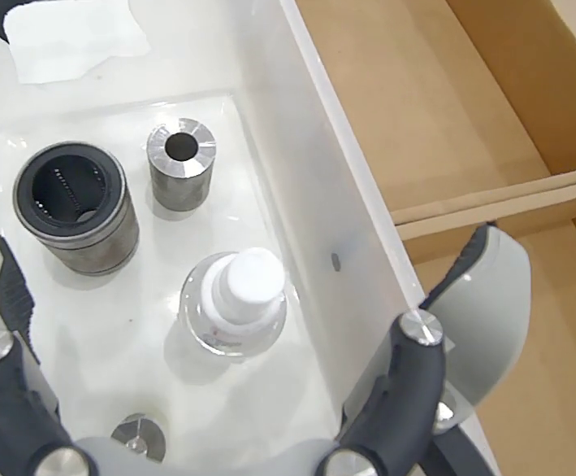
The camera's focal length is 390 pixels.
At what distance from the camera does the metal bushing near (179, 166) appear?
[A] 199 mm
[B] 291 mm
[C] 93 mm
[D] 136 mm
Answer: A
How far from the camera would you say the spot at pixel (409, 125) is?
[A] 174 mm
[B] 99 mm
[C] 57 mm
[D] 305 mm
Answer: D
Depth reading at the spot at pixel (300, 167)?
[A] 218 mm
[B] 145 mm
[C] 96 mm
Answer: A
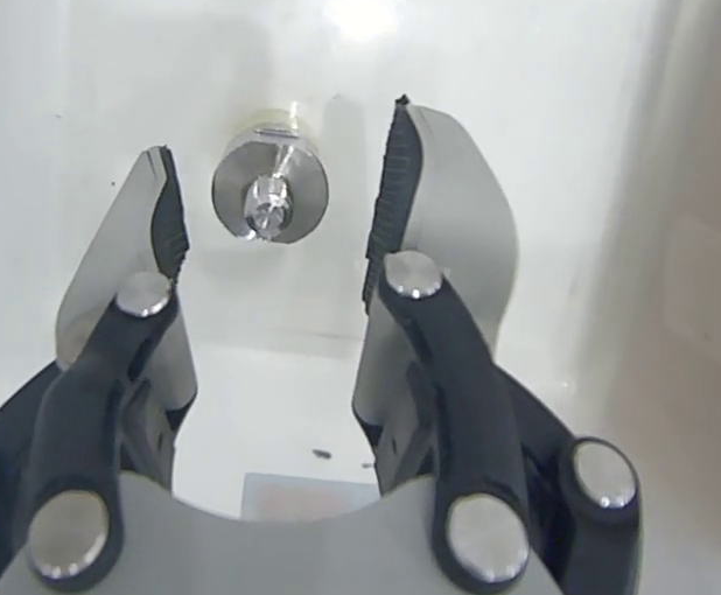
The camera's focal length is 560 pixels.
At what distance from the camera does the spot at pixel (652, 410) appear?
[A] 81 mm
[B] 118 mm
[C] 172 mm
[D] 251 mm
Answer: C
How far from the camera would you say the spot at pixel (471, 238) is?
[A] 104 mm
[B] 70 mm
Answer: A
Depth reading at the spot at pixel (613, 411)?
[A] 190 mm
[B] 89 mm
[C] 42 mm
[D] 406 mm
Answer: A
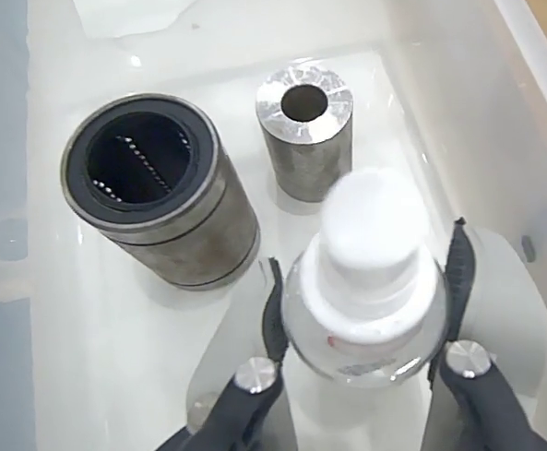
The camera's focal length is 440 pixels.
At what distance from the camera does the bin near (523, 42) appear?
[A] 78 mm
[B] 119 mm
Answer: B
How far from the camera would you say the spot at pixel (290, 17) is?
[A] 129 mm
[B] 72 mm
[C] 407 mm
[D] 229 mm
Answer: D
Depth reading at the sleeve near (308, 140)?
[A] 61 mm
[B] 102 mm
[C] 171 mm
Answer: C
